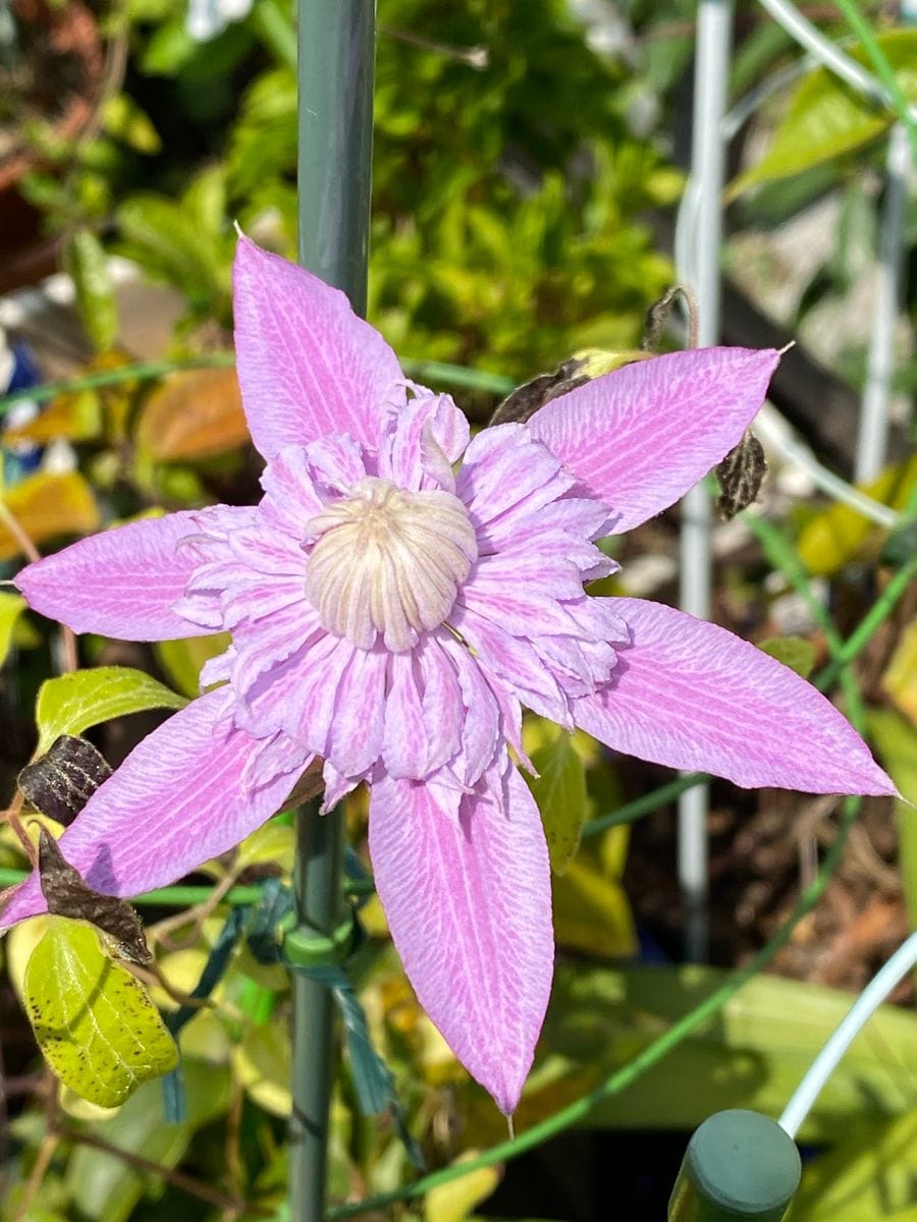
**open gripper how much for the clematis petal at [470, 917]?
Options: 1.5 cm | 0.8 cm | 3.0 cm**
3.0 cm

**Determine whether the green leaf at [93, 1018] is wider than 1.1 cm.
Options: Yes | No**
Yes

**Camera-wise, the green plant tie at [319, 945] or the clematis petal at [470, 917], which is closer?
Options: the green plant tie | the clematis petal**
the clematis petal

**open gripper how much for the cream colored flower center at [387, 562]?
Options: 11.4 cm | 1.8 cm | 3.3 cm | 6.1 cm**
3.3 cm

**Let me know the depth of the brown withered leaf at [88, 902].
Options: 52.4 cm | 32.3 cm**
32.3 cm

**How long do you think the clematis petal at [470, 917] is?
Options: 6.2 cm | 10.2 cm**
6.2 cm

